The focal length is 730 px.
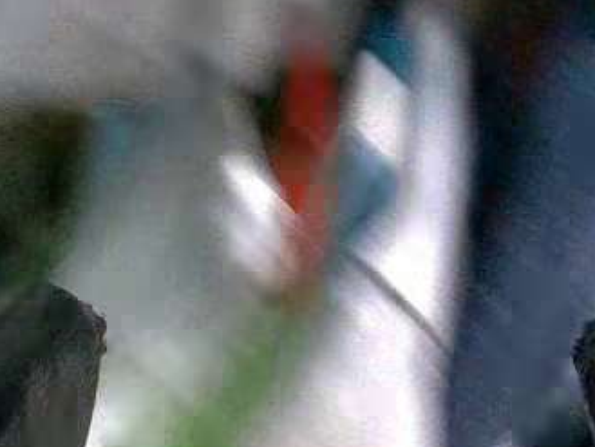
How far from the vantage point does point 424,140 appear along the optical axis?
23.5cm

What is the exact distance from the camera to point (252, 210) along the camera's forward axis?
0.741 ft

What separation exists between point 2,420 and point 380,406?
4.74 inches

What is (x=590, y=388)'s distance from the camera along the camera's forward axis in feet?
0.33

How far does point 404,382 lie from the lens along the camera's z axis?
17.5 centimetres

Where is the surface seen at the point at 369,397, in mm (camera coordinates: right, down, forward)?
(17, 42, 174)

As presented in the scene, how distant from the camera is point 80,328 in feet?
0.30

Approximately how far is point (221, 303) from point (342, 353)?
6.3cm

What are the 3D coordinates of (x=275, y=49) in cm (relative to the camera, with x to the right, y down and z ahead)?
(-0.7, -5.2, 22.8)

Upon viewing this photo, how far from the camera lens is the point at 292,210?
0.22m

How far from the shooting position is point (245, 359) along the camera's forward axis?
221 millimetres

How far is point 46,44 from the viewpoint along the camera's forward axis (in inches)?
6.87

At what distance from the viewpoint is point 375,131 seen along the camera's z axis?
0.766 ft

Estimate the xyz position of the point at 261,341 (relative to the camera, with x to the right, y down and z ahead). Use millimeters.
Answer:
(-11, 35, 214)
